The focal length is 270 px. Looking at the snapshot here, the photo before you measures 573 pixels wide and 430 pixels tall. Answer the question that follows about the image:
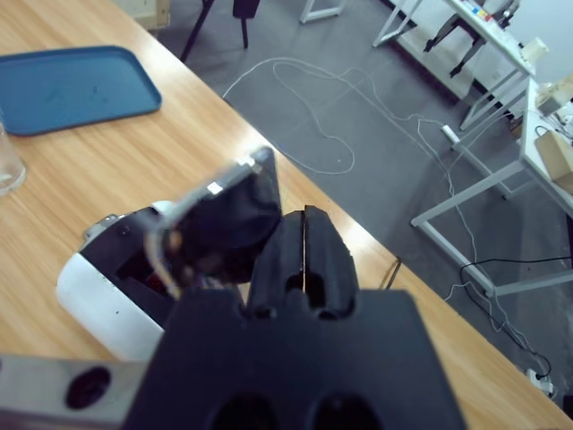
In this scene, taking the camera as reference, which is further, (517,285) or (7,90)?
(517,285)

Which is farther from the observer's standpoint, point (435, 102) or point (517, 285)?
point (435, 102)

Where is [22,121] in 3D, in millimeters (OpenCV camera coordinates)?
(-393, -155, 371)

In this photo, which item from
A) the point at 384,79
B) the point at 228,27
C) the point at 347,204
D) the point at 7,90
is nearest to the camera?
the point at 7,90

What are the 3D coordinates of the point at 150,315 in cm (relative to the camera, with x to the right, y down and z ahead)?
(-8.3, 5.1, 15.3)

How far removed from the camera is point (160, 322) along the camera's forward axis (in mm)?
153

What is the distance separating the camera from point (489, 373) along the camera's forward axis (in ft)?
1.71

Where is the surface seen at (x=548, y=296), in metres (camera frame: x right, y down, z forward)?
(2.031, 0.550, 2.072)

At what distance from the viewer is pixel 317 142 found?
1.74 metres

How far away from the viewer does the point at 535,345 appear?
1.76 m

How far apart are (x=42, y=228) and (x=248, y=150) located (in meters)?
0.33

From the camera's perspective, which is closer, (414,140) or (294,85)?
(294,85)

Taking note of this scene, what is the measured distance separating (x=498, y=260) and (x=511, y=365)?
1.73 metres

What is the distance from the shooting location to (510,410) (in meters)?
0.50

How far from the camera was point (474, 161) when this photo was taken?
248.7 centimetres

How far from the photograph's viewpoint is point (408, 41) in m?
2.82

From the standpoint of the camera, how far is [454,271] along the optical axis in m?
1.74

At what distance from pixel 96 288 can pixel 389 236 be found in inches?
64.40

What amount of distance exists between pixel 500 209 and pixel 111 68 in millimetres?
2826

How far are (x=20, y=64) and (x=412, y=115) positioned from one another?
2.63m

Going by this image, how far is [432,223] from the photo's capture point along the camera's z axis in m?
1.84

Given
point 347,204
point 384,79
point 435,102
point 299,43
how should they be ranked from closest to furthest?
1. point 347,204
2. point 299,43
3. point 384,79
4. point 435,102

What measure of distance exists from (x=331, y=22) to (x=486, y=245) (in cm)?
245.9
